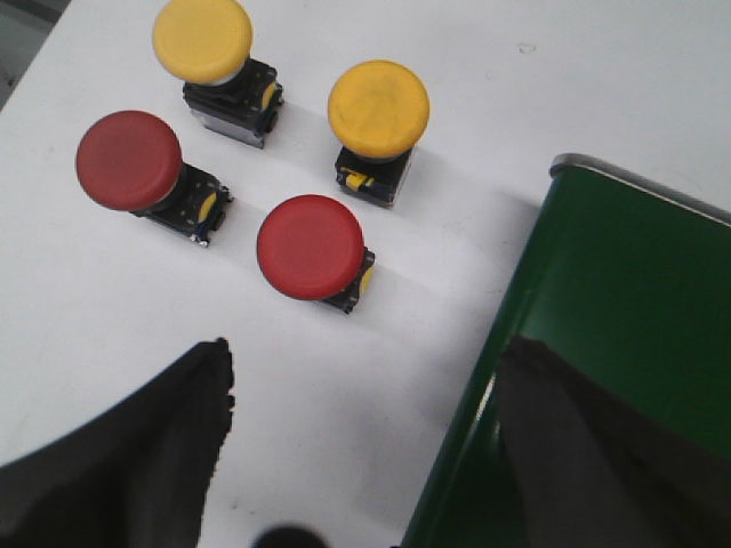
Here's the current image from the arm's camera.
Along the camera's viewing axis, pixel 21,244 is 278 millimetres out.
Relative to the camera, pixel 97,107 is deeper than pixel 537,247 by 87 millimetres.
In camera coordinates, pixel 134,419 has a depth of 86 millimetres.
